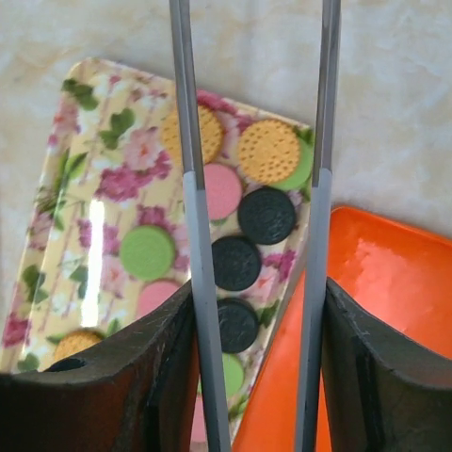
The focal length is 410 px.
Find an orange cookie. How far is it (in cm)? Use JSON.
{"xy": [268, 148], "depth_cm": 30.8}
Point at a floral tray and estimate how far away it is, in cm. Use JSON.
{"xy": [110, 183], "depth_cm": 33.4}
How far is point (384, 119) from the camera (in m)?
0.325
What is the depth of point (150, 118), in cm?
32.6
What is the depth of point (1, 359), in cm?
34.4
